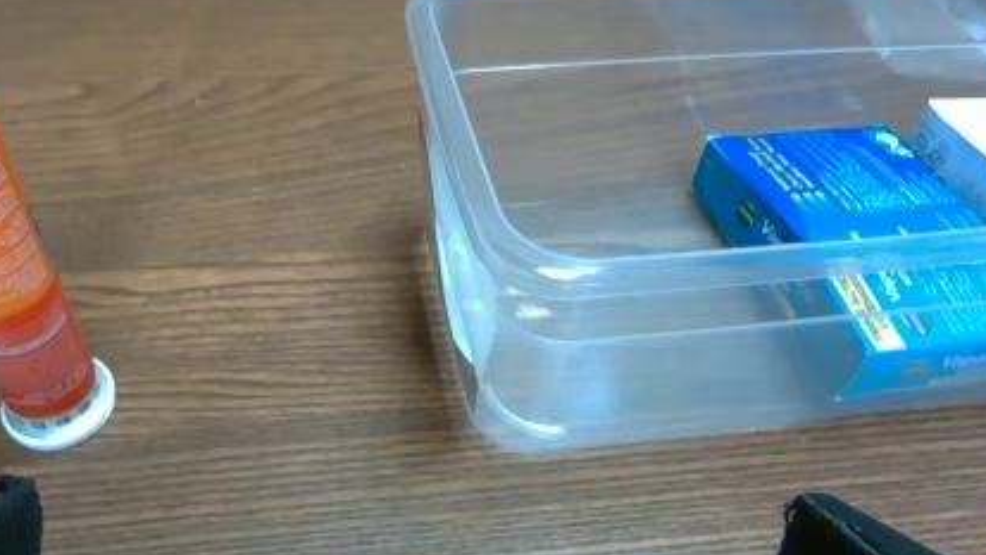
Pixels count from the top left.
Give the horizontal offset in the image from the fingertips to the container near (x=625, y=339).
5.6 cm to the right

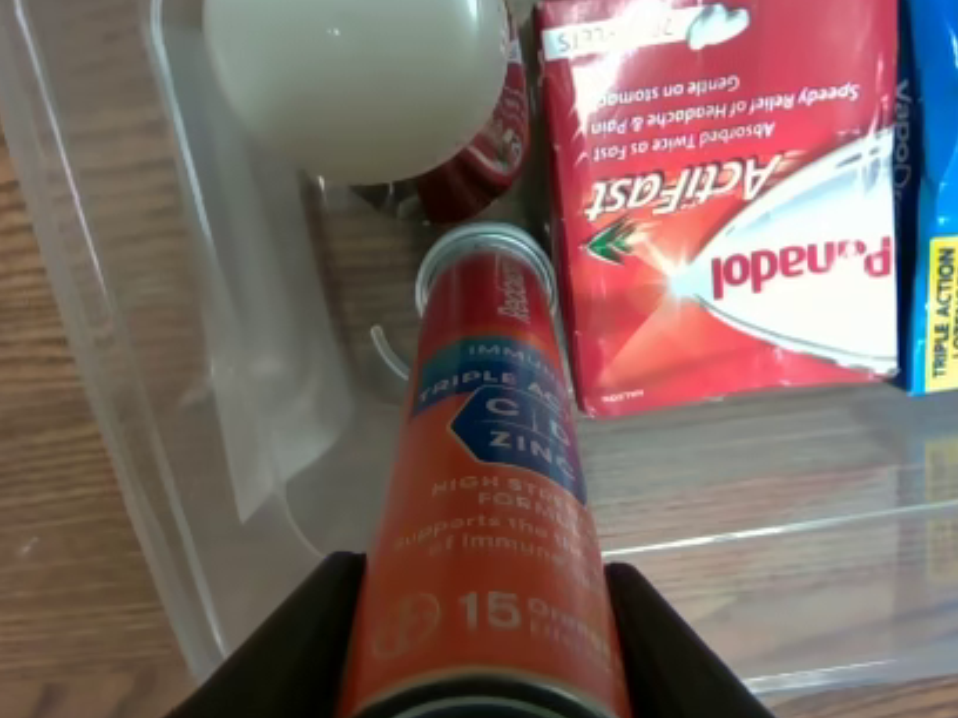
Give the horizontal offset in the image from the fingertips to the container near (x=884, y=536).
11.7 cm to the right

